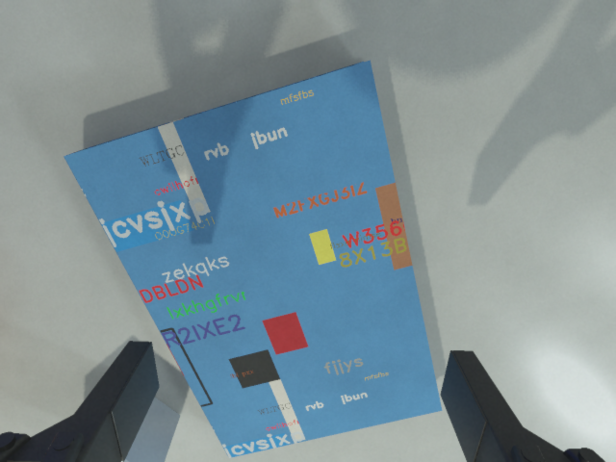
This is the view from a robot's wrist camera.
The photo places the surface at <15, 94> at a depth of 16.1 centimeters.
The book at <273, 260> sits 17.6 centimeters from the camera.
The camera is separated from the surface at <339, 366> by 20.1 centimeters.
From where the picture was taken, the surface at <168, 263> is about 17.5 centimeters away.
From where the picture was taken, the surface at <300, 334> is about 19.3 centimeters away.
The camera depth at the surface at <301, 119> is 15.2 centimeters.
